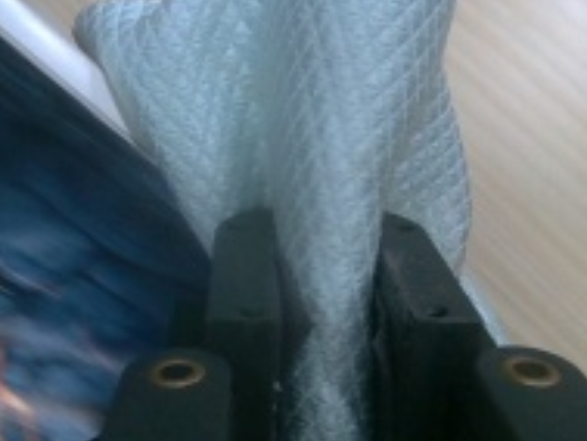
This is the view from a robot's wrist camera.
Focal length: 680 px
Which is farther out, the cloth seen at <324, 79> or point <13, 389>? Answer in a sentence.
Answer: My answer is point <13, 389>.
Now find how far point <116, 340> is from the cloth seen at <324, 79>. I need it in centimetres. Answer in a sentence.
Answer: That's roughly 7.5cm.
Estimate the distance from the camera to point <116, 340>. I need it in centimetres. Tell me briefly.
Answer: Roughly 13.4cm.
Given point <187, 368> and point <23, 277>, return the one closer to the camera. Tell me briefly.
Answer: Point <187, 368>.
Looking at this photo, is point <479, 85> or point <38, 240> farther from where the picture was taken? Tell me briefly.
Answer: Probably point <479, 85>.
How far away does point <26, 417> sit from the point where this was shot (centimetres)? Tell me briefly.
Answer: Around 13.4cm.
